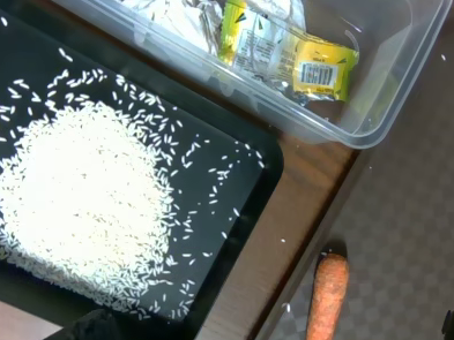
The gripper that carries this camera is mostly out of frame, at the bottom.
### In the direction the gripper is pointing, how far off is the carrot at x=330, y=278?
Along the tool axis, the carrot at x=330, y=278 sits beyond the tool tip by 17.1 cm.

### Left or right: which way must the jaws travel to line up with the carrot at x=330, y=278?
Relative to my fingers, the carrot at x=330, y=278 is on my right.

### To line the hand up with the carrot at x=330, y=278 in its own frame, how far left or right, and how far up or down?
The sideways and vertical offset from the gripper's axis to the carrot at x=330, y=278 is 4.2 cm right and 12.0 cm down.

